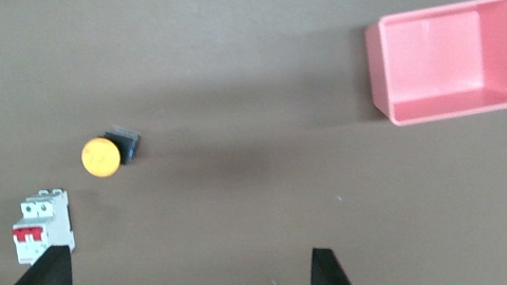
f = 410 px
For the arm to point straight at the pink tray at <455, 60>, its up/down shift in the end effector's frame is 8.1 cm up.
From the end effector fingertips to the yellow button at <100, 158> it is 26.6 cm.
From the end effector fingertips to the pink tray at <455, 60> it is 42.7 cm.
